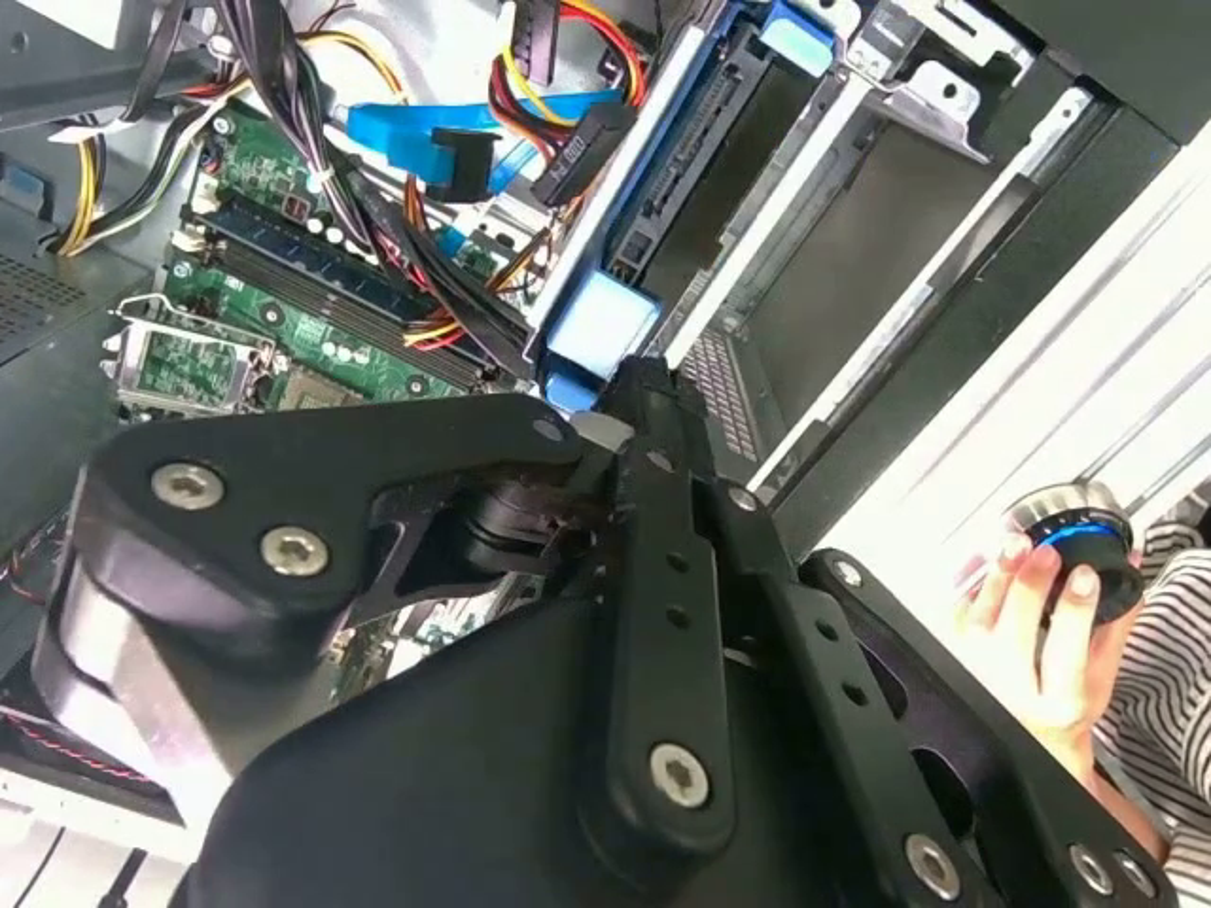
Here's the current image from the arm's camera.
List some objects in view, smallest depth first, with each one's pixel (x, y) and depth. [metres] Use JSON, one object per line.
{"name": "blue plastic bracket", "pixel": [791, 34], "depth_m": 0.164}
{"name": "blue plastic bracket", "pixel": [606, 320], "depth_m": 0.206}
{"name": "green motherboard", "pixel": [220, 343], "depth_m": 0.352}

